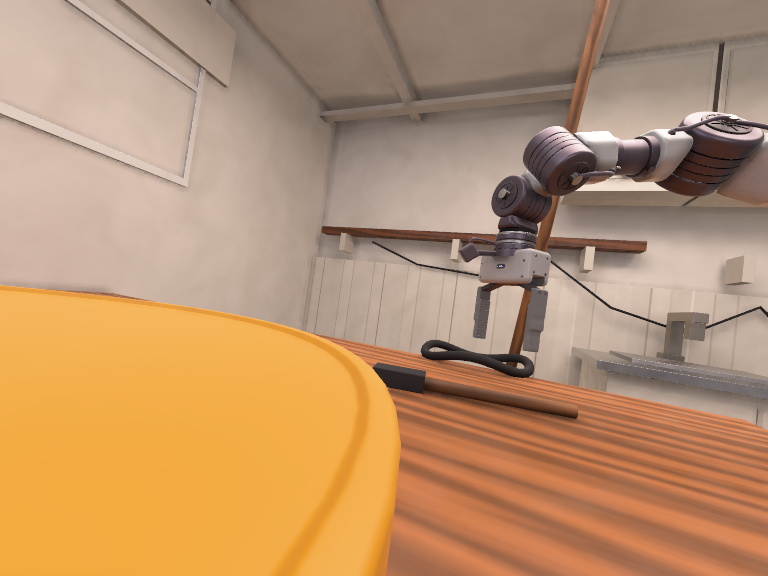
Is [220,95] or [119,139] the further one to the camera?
[220,95]

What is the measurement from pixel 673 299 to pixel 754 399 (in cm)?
79.2

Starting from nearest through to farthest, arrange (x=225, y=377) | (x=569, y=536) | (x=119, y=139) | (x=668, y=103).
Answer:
(x=225, y=377) → (x=569, y=536) → (x=119, y=139) → (x=668, y=103)

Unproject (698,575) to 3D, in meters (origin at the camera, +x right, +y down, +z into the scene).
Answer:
(0.202, 0.184, 0.203)

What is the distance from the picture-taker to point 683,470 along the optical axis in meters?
0.361

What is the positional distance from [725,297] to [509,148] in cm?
163.4

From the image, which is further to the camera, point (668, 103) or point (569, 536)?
point (668, 103)

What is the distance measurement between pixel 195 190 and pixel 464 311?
1.930 meters

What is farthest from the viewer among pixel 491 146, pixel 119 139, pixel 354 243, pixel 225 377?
pixel 354 243

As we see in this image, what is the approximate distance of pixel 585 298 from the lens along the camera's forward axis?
2099 millimetres

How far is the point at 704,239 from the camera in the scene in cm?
195.9

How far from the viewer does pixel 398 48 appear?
2071 mm

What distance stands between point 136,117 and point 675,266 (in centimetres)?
314.1

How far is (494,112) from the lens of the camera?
8.190ft

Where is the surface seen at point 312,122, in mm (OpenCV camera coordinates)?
(-614, -1421, 2715)

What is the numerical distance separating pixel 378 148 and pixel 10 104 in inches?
87.76

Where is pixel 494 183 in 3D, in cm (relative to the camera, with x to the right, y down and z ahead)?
(85.7, -81.1, 245.3)

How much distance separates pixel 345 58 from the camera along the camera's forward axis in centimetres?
222.3

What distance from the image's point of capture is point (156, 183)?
1.625 m

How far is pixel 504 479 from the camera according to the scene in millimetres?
288

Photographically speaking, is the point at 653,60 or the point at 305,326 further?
the point at 305,326

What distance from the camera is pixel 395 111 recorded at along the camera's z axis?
8.417 ft

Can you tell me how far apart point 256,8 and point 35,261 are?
5.986 feet
